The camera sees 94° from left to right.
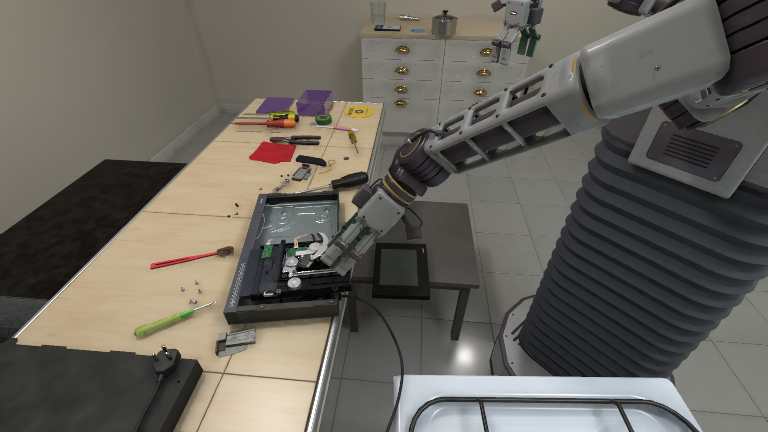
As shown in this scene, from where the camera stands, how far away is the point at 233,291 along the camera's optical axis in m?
0.680

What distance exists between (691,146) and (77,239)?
2.027 metres

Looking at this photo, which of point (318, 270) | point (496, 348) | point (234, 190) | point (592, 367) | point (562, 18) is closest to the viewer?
point (318, 270)

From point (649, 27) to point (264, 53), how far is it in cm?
350.9

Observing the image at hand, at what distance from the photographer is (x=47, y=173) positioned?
197.2 cm

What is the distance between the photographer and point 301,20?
308.5cm

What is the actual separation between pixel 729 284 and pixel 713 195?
0.209m

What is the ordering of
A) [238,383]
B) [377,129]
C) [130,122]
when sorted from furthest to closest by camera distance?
1. [130,122]
2. [377,129]
3. [238,383]

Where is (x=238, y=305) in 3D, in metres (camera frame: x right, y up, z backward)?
(-0.281, -0.173, -0.697)

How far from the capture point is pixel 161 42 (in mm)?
2784

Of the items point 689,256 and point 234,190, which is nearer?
point 689,256

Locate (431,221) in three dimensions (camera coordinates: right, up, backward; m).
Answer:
(0.219, -0.025, -1.664)

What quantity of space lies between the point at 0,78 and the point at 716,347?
3570 millimetres

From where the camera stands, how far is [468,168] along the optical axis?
0.526m

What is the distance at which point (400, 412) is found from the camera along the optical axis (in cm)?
59.7

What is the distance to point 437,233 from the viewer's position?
5.244ft

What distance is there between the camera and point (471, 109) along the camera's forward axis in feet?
1.603

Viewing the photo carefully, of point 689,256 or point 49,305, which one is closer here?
point 49,305

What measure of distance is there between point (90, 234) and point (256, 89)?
2384 millimetres

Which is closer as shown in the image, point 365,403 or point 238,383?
point 238,383

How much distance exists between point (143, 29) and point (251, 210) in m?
2.536

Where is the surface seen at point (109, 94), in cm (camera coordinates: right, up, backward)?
(-178.4, 79.0, -234.0)

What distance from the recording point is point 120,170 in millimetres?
1906
